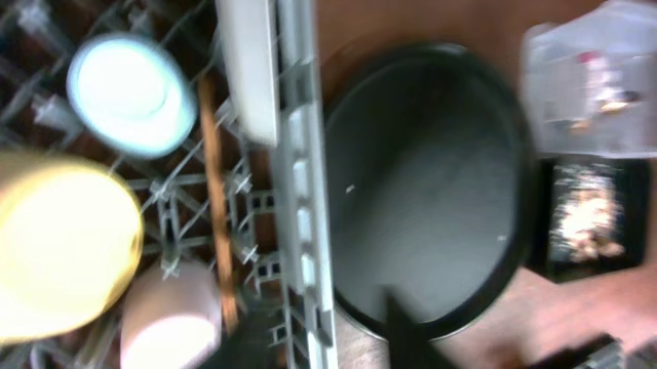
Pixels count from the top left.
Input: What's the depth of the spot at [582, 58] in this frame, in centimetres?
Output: About 40.3 cm.
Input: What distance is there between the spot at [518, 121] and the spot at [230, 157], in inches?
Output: About 15.4 in.
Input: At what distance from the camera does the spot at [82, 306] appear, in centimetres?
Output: About 19.7 cm.
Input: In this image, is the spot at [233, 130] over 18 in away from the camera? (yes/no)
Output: No.
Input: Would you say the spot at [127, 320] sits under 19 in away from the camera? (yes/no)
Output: Yes.
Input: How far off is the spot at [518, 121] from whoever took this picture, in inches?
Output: About 18.1 in.
